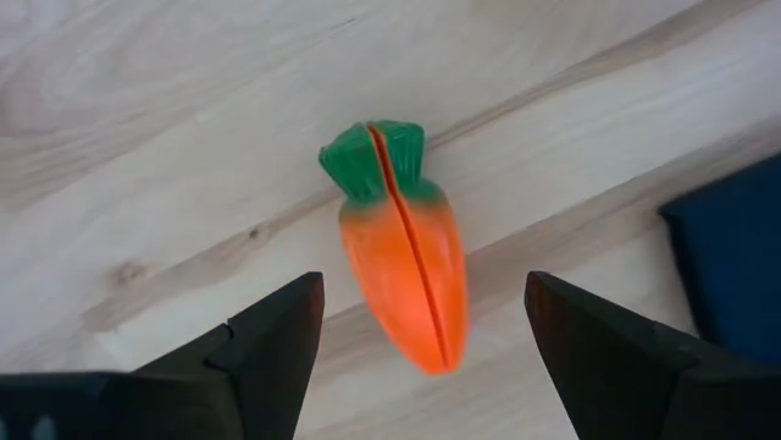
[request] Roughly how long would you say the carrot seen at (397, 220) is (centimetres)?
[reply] approximately 8.5 centimetres
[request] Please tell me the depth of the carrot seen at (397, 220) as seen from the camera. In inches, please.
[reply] approximately 4.7 inches
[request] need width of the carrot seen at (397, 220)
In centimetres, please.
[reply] approximately 3.5 centimetres
